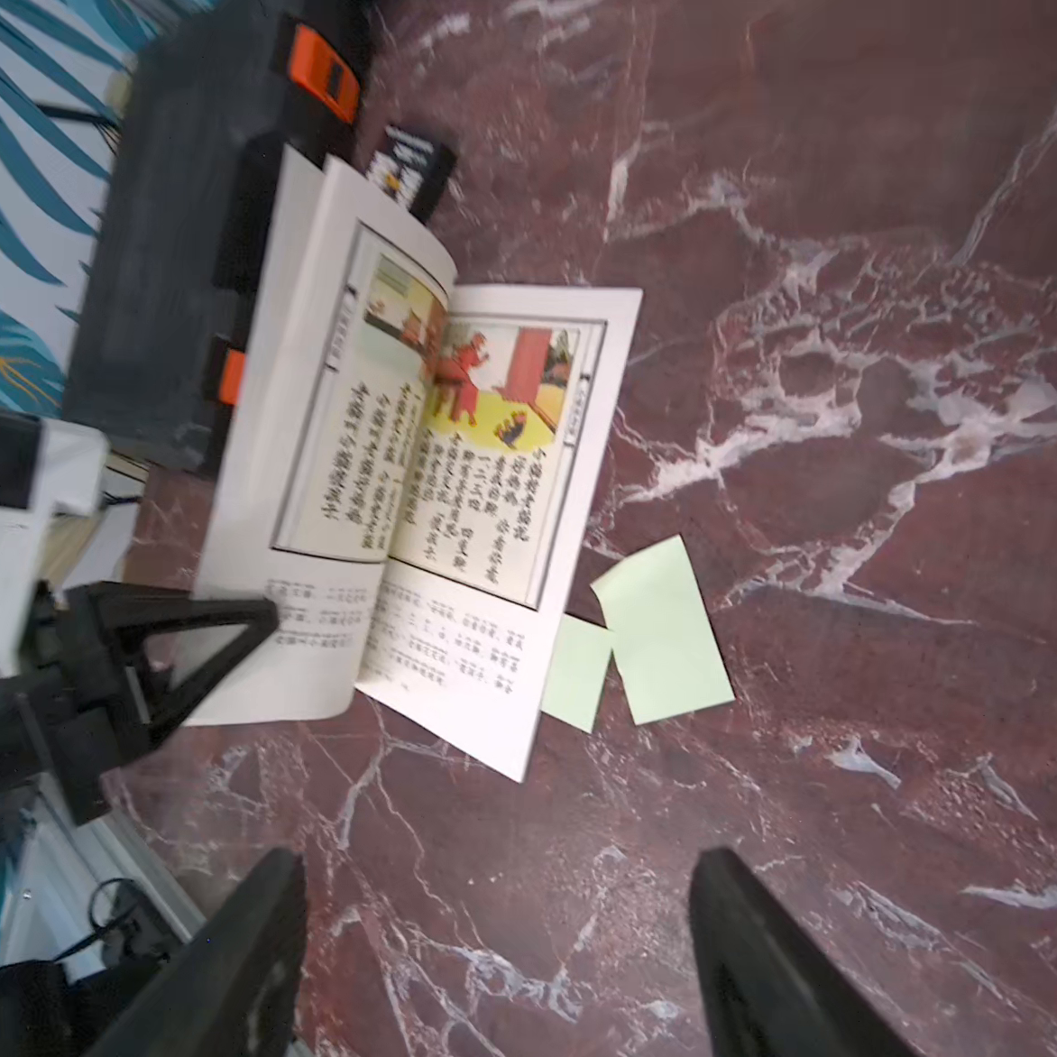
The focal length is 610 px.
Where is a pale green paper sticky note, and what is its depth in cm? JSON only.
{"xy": [650, 595], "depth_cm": 30.8}
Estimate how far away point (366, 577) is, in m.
0.35
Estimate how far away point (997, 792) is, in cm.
22.5
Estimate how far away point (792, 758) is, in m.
0.27
